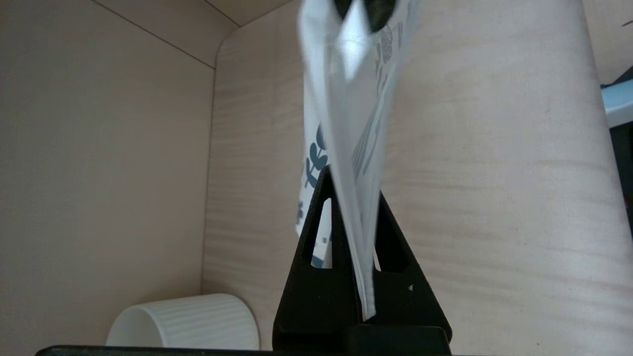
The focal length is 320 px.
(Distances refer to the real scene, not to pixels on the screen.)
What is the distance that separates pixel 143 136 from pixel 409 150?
26.5cm

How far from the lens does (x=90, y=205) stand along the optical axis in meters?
0.282

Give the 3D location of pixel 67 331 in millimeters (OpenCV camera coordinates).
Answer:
(-203, 123, 255)

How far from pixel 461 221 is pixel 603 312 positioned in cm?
8.9

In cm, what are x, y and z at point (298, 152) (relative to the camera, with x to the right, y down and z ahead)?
(-1.9, -2.8, 32.4)

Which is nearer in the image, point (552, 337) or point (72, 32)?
point (552, 337)

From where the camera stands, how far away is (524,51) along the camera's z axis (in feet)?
0.736

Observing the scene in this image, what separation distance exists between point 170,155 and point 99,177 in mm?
77

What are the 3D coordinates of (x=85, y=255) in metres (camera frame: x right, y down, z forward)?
(-0.201, 0.065, 0.273)

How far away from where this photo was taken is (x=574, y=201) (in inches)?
7.71

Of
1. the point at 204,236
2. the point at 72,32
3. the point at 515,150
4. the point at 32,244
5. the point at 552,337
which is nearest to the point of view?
the point at 552,337

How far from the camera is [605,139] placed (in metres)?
0.203

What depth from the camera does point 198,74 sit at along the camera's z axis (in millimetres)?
398

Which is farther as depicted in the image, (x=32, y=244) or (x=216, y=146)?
(x=216, y=146)

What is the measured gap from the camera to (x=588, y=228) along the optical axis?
191 mm

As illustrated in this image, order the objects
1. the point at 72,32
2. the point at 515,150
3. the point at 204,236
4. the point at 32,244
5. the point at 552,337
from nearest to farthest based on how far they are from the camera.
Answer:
the point at 552,337
the point at 515,150
the point at 32,244
the point at 72,32
the point at 204,236

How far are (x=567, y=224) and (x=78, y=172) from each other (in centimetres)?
37.4

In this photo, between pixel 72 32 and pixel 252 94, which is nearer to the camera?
pixel 72 32

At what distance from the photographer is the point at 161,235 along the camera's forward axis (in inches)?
13.08

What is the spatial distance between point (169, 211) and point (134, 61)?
0.162m

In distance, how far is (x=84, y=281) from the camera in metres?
0.270

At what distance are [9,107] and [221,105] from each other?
199 millimetres

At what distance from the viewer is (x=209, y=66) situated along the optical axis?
0.414 m
